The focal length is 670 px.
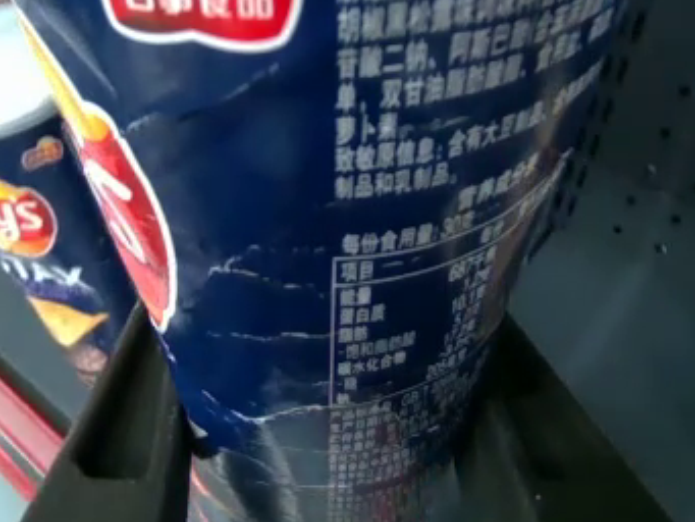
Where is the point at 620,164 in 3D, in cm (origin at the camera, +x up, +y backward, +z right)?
(5.1, -37.8, 14.4)

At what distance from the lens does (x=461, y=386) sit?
89 mm

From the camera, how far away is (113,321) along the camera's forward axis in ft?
0.874

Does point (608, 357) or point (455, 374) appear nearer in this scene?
point (455, 374)

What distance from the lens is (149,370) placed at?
0.324 feet

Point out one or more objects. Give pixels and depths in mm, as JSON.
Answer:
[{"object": "held can", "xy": [376, 280], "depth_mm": 66}]

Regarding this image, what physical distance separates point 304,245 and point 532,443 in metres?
0.047

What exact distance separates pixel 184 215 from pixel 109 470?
4.3 cm

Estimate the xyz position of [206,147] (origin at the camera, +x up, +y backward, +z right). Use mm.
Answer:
(9, -54, -11)

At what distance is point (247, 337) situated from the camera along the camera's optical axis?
2.78 inches

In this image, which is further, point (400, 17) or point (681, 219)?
point (681, 219)

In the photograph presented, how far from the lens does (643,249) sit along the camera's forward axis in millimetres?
397

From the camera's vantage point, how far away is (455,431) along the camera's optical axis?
0.101m

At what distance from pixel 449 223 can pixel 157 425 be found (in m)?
0.051

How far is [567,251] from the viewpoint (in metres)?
0.426

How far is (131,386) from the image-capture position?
0.312ft

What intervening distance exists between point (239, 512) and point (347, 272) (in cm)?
5.7

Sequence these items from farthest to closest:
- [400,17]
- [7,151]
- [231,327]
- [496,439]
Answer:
[7,151] > [496,439] > [231,327] > [400,17]
